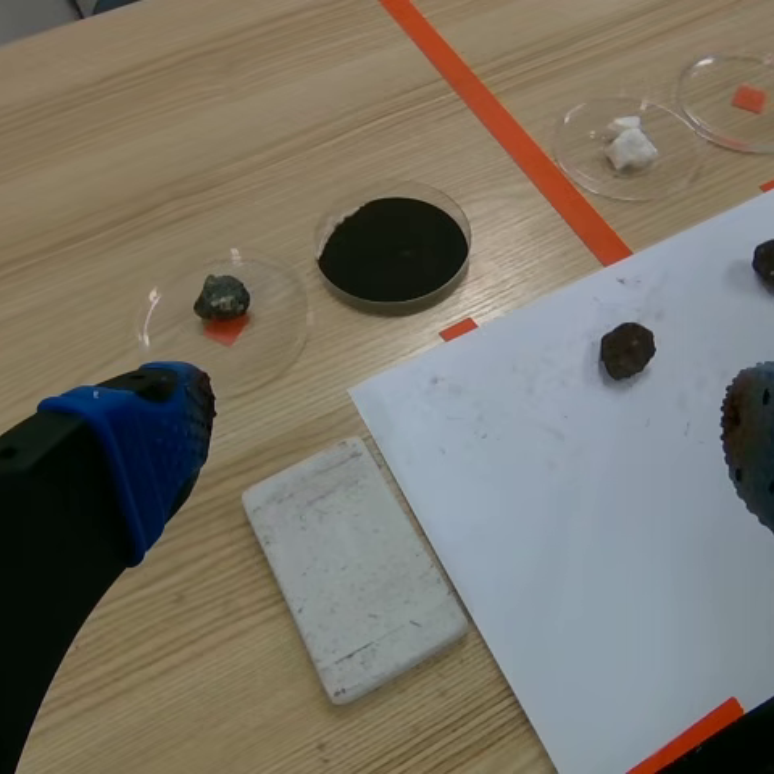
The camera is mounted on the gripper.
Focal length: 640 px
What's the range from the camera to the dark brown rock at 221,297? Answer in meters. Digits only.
0.338
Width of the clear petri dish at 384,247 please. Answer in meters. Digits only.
0.087
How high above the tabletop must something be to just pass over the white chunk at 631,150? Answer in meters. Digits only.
0.015
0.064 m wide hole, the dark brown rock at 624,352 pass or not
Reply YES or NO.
YES
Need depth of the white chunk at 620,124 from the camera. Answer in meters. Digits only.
0.388
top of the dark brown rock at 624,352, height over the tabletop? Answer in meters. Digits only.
0.018
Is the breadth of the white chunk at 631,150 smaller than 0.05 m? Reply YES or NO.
YES
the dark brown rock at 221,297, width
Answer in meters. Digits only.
0.027
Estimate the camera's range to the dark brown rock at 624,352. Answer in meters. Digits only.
0.308
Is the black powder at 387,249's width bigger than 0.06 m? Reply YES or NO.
YES
